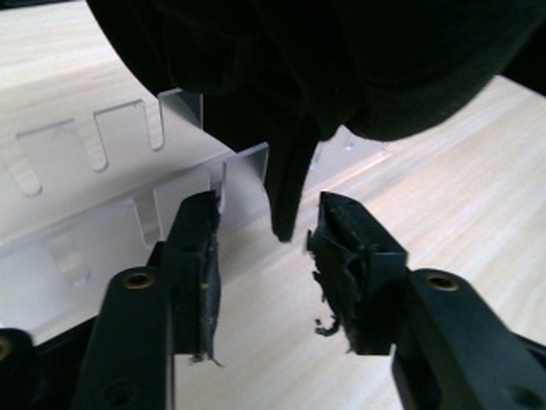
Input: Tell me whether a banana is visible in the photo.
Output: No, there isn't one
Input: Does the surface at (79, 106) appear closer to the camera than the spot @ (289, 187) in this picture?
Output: Nope.
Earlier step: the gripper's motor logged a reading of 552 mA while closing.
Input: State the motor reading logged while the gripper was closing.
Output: 552 mA
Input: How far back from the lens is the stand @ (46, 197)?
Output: 19.4 centimetres.
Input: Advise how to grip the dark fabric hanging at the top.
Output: Pinch a hanging fold gently
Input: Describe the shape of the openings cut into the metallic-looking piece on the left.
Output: Narrow slots with rounded ends
